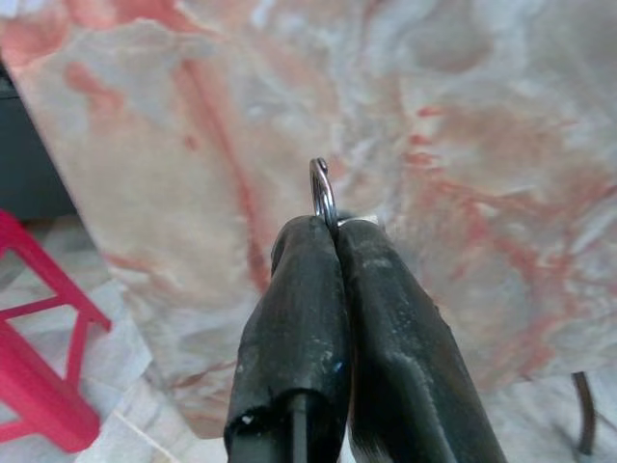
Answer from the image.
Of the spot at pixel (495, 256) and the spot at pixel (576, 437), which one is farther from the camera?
I think the spot at pixel (576, 437).
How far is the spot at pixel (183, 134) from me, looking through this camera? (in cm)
I'd say 28.9 centimeters.
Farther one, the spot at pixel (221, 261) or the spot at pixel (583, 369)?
The spot at pixel (583, 369).
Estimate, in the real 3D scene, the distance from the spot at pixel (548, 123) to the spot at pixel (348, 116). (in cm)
Somewhere around 16.7 centimeters.
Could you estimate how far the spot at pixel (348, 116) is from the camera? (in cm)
29.3 centimeters or so.
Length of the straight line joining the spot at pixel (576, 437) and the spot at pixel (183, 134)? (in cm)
Approximately 94.3 centimeters.
